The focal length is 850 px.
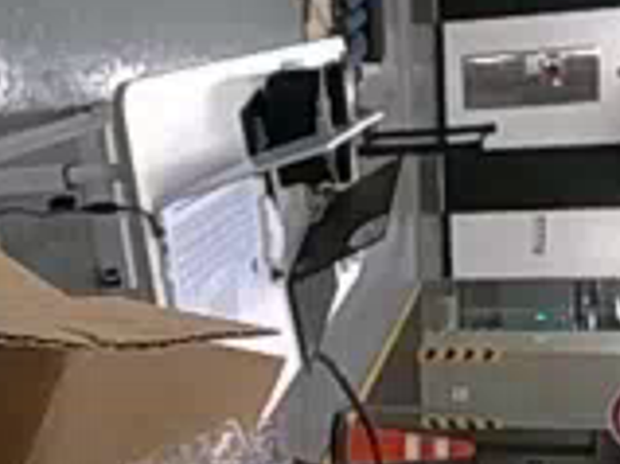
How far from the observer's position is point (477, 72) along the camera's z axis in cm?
980.4

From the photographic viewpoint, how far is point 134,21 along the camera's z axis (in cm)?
278.6

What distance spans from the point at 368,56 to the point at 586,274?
5372 mm

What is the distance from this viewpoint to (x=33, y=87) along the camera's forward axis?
7.385 ft

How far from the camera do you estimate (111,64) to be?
8.630 feet

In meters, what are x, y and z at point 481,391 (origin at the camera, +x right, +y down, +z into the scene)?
(1.600, 1.503, 7.804)

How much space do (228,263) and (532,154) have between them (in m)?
8.961

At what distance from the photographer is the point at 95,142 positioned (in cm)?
207.5

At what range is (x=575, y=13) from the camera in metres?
9.396

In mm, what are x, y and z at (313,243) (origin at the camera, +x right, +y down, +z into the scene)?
(7, 25, 1638)

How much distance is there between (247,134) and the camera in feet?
4.649

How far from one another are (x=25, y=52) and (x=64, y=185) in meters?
1.205

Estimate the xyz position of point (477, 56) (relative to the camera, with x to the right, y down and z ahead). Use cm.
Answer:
(188.7, -196.3, 977.8)

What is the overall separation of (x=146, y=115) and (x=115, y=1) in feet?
5.774

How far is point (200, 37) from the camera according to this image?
10.622ft

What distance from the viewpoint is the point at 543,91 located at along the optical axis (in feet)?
31.586
